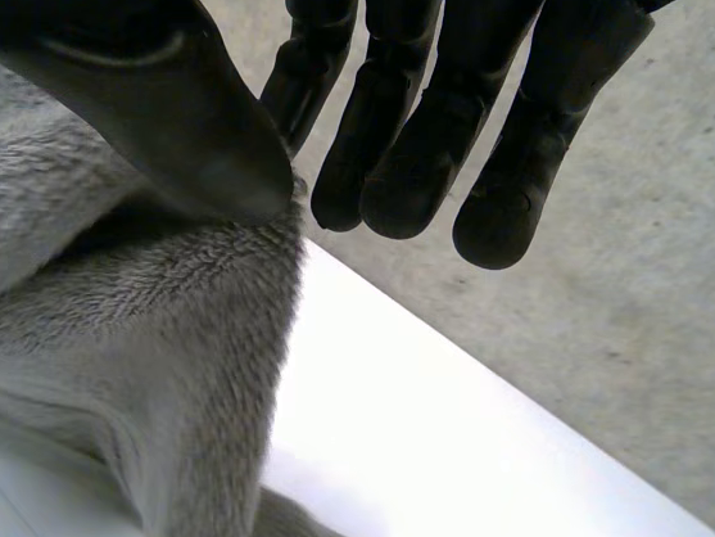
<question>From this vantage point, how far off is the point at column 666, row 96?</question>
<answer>approximately 0.564 m</answer>
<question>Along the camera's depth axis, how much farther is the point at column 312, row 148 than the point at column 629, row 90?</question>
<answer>approximately 0.175 m</answer>
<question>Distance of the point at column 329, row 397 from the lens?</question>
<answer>approximately 0.491 m</answer>
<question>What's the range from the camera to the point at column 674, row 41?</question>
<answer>approximately 0.554 m</answer>
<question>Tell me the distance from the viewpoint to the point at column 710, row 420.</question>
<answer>approximately 0.595 m</answer>
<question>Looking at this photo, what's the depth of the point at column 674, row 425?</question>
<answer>approximately 0.610 m</answer>
